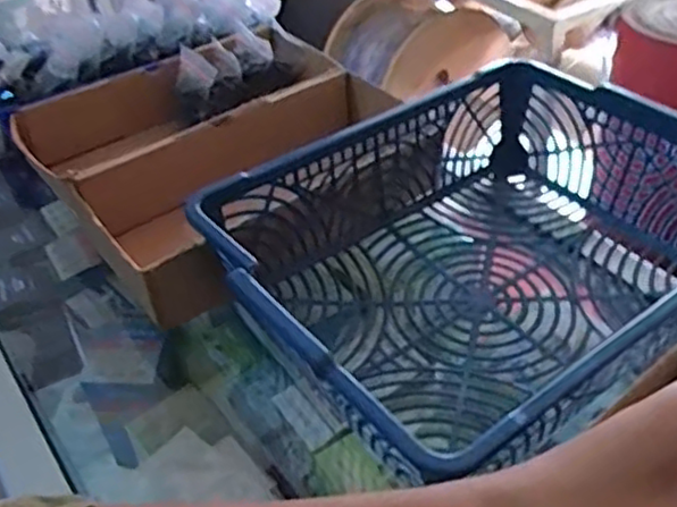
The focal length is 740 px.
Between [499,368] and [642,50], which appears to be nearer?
[499,368]

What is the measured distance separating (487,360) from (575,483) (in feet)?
0.699

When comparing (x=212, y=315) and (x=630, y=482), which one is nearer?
(x=630, y=482)

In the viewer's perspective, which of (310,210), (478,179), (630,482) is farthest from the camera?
(478,179)

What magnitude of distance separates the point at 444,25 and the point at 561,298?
1231mm

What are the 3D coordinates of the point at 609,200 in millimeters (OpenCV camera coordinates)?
(193, -38, 528)

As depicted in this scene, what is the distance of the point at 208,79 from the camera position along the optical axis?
24.55 inches

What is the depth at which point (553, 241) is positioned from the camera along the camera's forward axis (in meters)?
0.518

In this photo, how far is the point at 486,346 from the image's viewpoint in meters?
0.448

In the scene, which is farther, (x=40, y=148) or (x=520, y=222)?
(x=40, y=148)

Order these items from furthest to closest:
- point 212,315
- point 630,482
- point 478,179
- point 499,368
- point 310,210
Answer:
1. point 212,315
2. point 478,179
3. point 310,210
4. point 499,368
5. point 630,482

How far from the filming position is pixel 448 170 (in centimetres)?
55.8

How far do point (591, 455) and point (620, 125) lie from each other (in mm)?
336

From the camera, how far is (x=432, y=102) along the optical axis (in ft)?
1.698

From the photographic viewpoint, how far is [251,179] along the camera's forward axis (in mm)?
446

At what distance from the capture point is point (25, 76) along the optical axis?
0.654 meters

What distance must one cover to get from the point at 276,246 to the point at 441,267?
0.365ft

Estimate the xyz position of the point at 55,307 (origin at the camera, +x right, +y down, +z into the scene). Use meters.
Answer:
(-0.277, 0.053, 0.721)

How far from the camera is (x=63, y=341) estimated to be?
743 millimetres

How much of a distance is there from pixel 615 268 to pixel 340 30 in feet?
4.552

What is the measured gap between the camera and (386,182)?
52.5cm

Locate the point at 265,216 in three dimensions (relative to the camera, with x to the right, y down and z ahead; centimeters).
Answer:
(-4.6, -2.4, 46.6)

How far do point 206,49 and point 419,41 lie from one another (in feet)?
3.363
